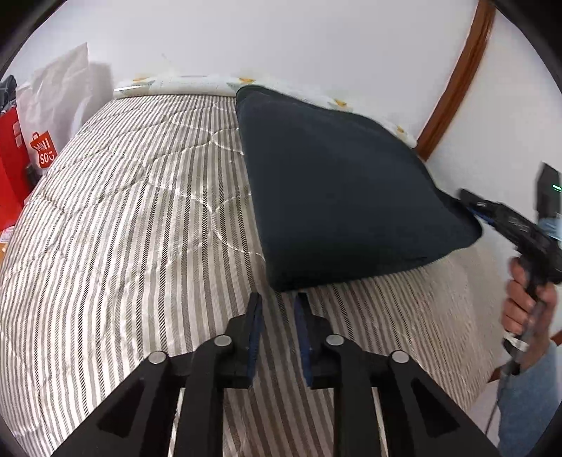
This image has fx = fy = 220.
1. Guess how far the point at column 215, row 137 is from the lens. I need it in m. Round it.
0.25
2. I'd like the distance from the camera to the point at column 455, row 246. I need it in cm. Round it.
16
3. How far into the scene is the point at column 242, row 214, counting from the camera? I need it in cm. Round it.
18
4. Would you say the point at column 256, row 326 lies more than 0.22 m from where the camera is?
No.
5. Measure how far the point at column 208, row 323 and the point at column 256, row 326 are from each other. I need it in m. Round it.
0.05
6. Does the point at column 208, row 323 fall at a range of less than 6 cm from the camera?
No.
